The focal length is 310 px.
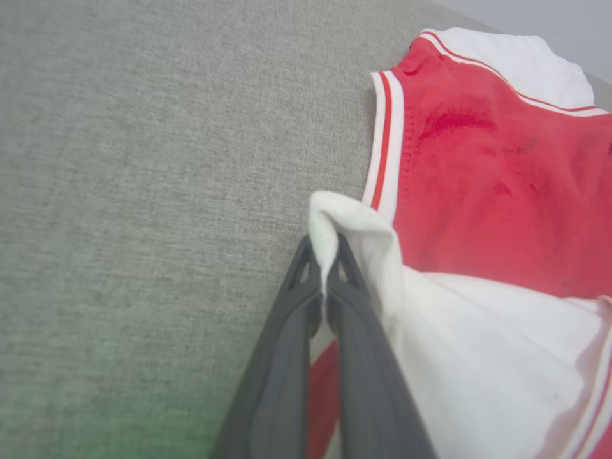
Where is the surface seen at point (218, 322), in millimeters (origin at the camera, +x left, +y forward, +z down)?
(28, 106, 30)

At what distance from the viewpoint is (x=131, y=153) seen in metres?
0.125

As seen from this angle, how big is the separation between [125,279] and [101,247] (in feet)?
0.046

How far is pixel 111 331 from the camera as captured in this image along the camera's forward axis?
0.322 ft

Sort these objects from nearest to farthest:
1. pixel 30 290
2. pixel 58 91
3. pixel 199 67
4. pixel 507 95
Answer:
pixel 30 290, pixel 58 91, pixel 199 67, pixel 507 95

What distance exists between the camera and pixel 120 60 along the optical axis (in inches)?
5.73

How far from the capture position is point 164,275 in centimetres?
10.8

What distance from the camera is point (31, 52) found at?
0.452 feet

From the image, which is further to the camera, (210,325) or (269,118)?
(269,118)

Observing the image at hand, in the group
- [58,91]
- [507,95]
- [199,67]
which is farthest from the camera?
[507,95]

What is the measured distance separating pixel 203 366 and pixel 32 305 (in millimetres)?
53

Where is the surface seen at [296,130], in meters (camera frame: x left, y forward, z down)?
(0.004, 0.149, -0.048)

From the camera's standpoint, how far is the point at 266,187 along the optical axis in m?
0.132

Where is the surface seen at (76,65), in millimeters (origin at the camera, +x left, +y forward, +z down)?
(100, 139, -71)

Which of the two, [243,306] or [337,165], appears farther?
[337,165]

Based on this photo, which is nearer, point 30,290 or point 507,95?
point 30,290

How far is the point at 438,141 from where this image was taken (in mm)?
156

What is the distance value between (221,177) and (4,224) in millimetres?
70

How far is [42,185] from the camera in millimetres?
112

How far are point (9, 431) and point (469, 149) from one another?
0.654 ft

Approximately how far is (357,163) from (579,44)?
59.3 cm

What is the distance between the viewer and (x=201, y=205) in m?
0.121

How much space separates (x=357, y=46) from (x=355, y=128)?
0.076 meters
